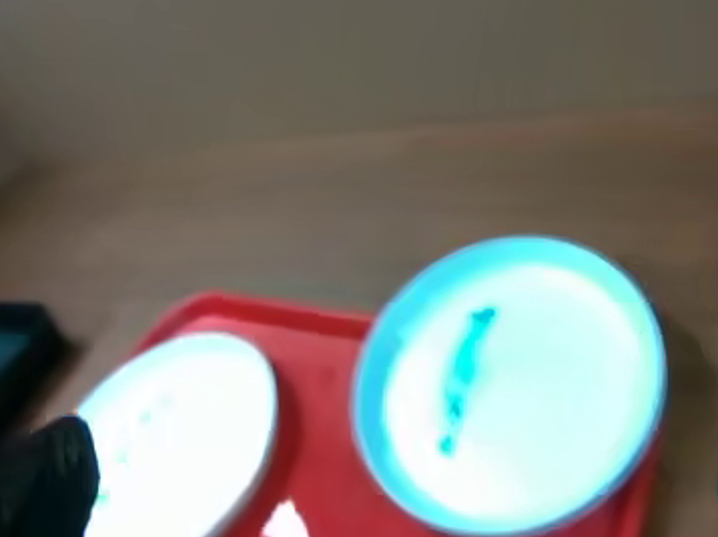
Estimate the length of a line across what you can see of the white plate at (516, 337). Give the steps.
Real size ~ 18.5 cm
Edges: (355, 387), (664, 387)
Size in the image = 664 - 355 = 309 px
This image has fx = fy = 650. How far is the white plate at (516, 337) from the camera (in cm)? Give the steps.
Distance = focal length * real size / size in the image = 650 * 18.5 / 309 = 38.9 cm
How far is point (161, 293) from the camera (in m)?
0.617
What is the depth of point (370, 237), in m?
0.571
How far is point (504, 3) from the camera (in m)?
0.544
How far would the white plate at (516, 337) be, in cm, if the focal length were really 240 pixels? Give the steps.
Distance = focal length * real size / size in the image = 240 * 18.5 / 309 = 14.4 cm
